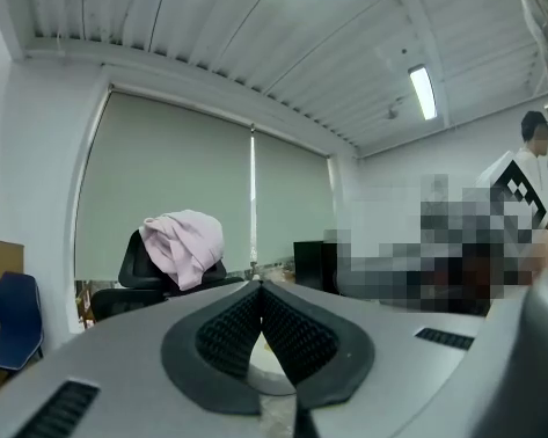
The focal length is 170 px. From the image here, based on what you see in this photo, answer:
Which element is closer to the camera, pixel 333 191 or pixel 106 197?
pixel 106 197

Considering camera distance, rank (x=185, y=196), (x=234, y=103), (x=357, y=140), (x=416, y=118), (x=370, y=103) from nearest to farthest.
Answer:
(x=185, y=196)
(x=234, y=103)
(x=370, y=103)
(x=416, y=118)
(x=357, y=140)

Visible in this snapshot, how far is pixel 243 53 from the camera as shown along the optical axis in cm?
130.4

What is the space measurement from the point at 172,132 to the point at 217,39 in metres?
1.054

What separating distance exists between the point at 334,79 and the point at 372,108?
3.198 feet

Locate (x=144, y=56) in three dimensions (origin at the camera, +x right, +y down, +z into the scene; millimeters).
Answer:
(-1286, -1592, 1014)

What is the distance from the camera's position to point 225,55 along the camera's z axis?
1291 millimetres

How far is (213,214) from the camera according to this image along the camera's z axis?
178.0 cm

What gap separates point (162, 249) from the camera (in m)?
0.419

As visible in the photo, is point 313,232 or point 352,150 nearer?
point 313,232

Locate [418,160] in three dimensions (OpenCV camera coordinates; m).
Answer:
(2.826, -1.034, 2.759)

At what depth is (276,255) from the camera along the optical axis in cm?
226.6

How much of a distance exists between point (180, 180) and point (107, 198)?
0.702 meters

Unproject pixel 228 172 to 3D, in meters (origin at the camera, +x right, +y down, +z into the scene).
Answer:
(-0.520, -0.536, 1.912)

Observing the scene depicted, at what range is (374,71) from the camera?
4.996 feet

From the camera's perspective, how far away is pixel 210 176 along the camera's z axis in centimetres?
177.2

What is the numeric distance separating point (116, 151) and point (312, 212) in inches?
104.45

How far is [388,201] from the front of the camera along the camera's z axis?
324.3cm

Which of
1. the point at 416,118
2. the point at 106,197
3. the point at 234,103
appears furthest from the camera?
the point at 416,118

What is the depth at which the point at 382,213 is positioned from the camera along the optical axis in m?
3.311

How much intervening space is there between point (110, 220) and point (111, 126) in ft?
2.958

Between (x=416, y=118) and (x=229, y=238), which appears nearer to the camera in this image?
(x=229, y=238)

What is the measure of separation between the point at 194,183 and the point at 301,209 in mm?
1587
